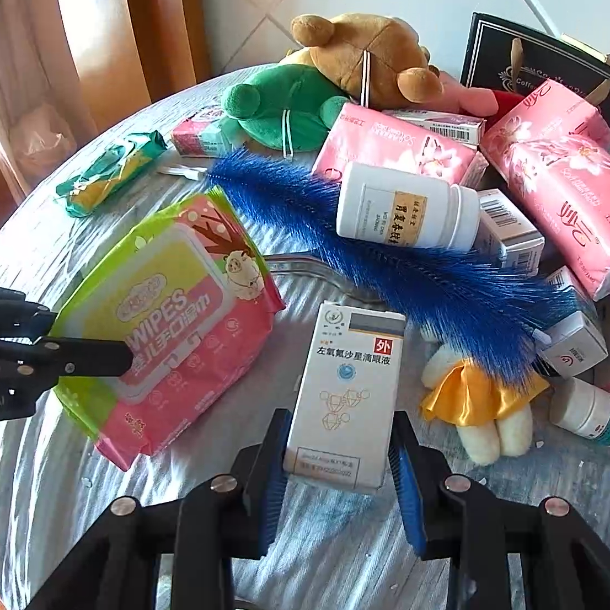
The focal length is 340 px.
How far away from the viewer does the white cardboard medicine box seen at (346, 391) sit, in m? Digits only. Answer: 0.106
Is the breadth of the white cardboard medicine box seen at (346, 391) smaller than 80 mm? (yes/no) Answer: Yes
